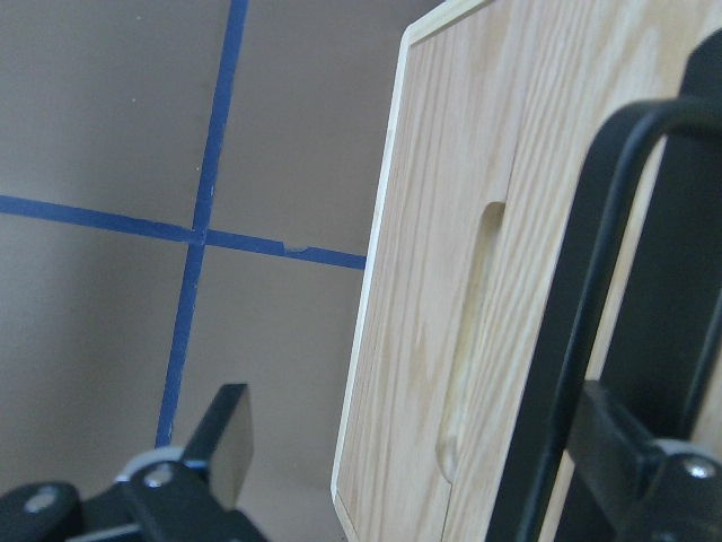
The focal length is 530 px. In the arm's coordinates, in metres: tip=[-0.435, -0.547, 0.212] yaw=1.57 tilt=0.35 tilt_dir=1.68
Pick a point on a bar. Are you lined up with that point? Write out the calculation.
Bar: at (588, 339)
Where the gripper would land: (290, 279)
Offset right in the picture ≈ 0.026 m
Offset up in the picture ≈ 0.028 m, after correcting for the viewing angle (in raw pixels, the point is below the landing spot)
Picture right, in the arm's axes = (cos(yaw), sin(yaw)) = (cos(1.57), sin(1.57)) = (0.001, 1.000)
Picture up, in the arm's axes = (-sin(yaw), cos(yaw)) = (-1.000, 0.001)
Move = offset right · picture right + offset up · picture up = 0.026 · (0.001, 1.000) + 0.028 · (-1.000, 0.001) = (-0.028, 0.026) m
New position = tip + move = (-0.435, -0.547) + (-0.028, 0.026) = (-0.463, -0.521) m
Length of the move = √((-0.028)² + 0.026²) = 0.038 m
Lined up (within 0.02 m)? 0.038 ≥ 0.02, so no
